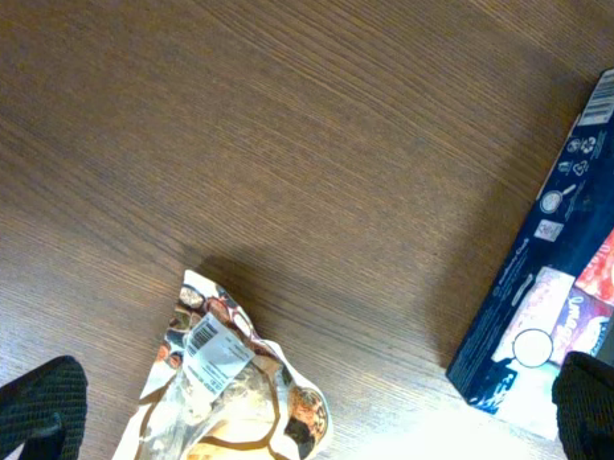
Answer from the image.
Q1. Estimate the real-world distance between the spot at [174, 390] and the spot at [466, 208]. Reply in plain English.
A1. I'd say 0.250 meters.

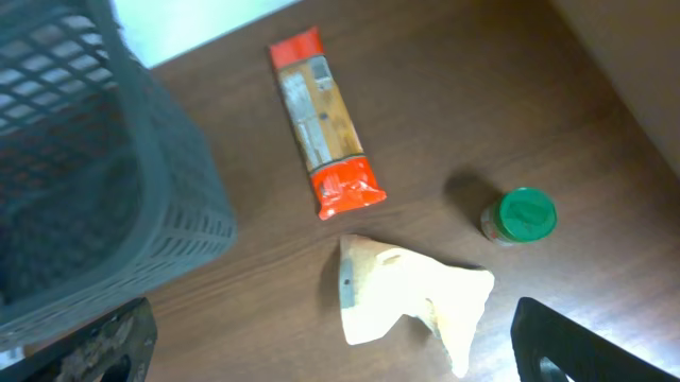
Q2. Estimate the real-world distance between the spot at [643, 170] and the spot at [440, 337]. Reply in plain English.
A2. I'd say 0.382 meters.

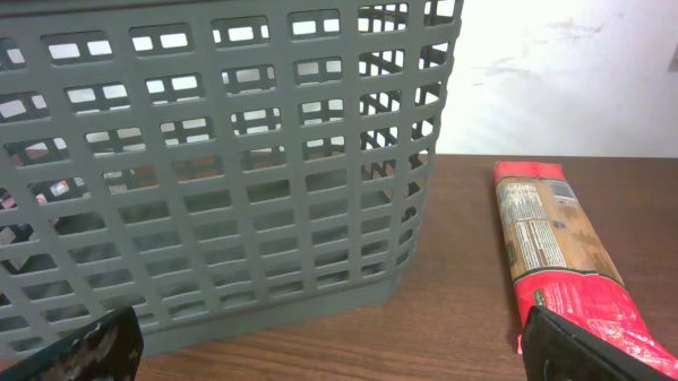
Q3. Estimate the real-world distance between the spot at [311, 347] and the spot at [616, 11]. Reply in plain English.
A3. I'd say 0.558 meters.

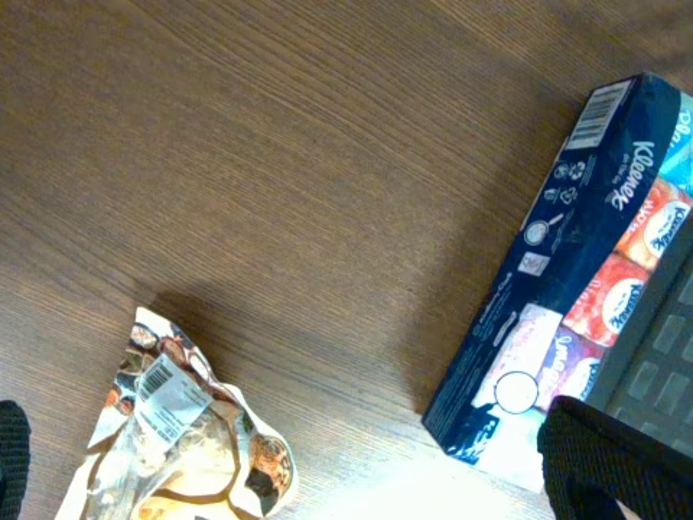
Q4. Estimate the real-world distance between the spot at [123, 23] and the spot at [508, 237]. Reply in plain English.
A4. I'd say 0.292 meters.

